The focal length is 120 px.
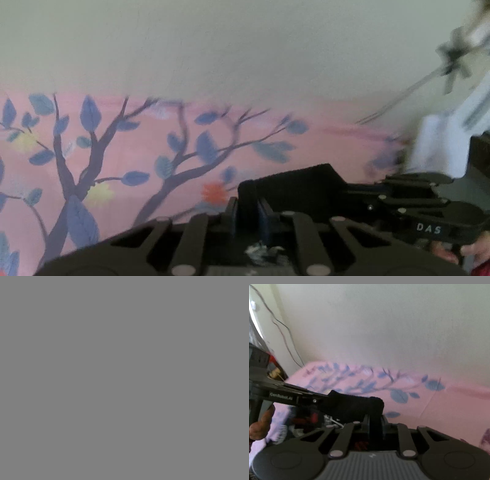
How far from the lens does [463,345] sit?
14.3cm

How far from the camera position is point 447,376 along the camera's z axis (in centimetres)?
19.8

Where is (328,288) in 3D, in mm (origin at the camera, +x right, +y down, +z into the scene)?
(-100, -226, 222)

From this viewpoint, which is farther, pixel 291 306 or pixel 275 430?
pixel 291 306

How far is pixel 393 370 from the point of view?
28.7 centimetres

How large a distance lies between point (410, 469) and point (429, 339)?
0.194 meters

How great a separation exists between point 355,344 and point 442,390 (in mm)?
230

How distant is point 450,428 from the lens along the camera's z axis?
0.150 m

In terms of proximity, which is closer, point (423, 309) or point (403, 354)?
point (423, 309)

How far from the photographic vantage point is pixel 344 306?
0.788 feet

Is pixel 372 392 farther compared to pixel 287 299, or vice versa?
pixel 287 299

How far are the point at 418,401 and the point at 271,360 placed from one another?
85.6 centimetres

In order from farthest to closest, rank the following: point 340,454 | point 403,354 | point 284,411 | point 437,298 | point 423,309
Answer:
point 284,411 → point 403,354 → point 423,309 → point 437,298 → point 340,454

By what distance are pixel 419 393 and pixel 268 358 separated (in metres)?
0.873

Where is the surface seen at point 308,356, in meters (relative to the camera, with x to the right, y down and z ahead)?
(-0.301, -0.129, 0.551)

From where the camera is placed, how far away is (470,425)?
0.136 metres

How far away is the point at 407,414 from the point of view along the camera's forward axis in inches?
7.96

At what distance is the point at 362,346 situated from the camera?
0.978ft

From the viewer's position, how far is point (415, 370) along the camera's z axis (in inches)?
9.61

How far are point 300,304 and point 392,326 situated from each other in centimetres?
35.5

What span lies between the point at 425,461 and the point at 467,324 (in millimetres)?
181

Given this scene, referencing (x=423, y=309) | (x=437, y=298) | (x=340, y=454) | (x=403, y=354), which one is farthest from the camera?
(x=403, y=354)

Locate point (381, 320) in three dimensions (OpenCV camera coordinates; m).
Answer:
(0.022, -0.118, 0.214)
